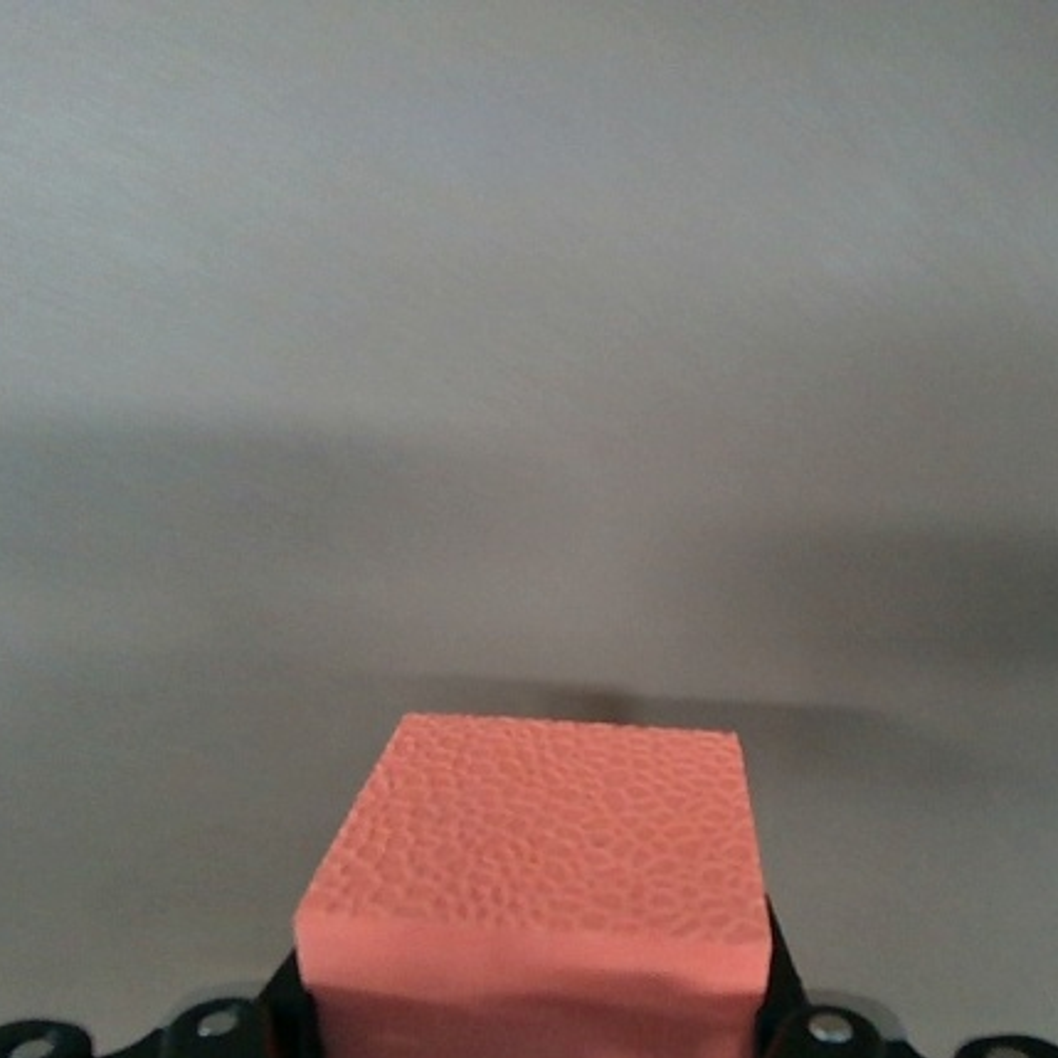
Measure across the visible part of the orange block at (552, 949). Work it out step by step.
Actual size ~ 5.8 cm
Edge pixels: (297, 949), (768, 949)
Apparent size = 768 - 297 = 471 px
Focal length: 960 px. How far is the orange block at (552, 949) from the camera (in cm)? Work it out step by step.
Depth = focal length * actual size / apparent size = 960 * 5.8 / 471 = 11.8 cm
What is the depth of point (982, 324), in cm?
19.8
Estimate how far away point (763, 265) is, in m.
0.194
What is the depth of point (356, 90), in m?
0.184
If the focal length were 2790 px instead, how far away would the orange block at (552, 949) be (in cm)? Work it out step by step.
Depth = focal length * actual size / apparent size = 2790 * 5.8 / 471 = 34.4 cm
